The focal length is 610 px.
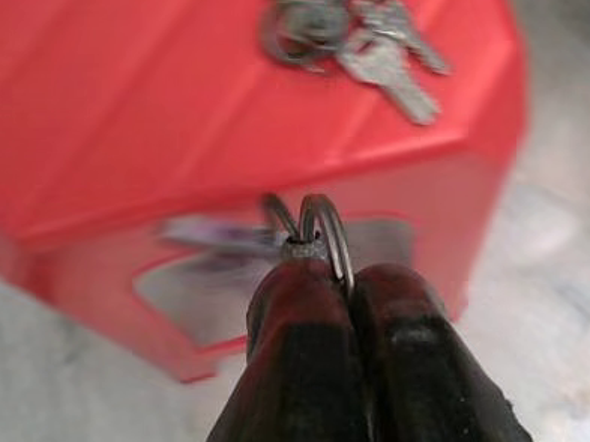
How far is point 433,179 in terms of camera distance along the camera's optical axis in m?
0.266

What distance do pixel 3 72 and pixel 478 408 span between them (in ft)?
0.876

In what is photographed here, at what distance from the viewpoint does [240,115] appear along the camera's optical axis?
0.251 meters

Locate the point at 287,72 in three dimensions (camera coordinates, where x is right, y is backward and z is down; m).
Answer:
(-0.003, -0.252, -0.060)

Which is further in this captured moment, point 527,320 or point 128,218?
point 527,320

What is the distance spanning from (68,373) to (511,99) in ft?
1.948

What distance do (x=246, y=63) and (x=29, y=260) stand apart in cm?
12.2

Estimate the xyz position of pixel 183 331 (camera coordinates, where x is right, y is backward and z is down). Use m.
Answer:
(-0.084, -0.465, 0.085)

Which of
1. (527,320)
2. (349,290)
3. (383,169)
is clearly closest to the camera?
(349,290)

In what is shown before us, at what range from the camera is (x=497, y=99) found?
24.9cm

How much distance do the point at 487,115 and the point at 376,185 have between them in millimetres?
53

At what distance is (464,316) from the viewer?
2.187 feet

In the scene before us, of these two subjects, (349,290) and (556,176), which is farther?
(556,176)

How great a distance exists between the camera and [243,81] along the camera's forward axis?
0.834 ft

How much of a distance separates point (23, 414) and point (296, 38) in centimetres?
60.2

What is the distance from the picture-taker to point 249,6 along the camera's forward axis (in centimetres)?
26.3

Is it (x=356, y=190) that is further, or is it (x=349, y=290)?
(x=356, y=190)

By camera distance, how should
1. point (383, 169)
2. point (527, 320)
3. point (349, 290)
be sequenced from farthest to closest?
point (527, 320) > point (383, 169) > point (349, 290)

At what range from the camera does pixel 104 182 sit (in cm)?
25.1

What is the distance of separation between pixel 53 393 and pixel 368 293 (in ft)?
2.270

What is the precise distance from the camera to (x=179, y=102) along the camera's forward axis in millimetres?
255

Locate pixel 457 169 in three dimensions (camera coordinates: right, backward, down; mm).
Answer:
(70, -261, -22)

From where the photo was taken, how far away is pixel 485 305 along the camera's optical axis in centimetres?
66.6
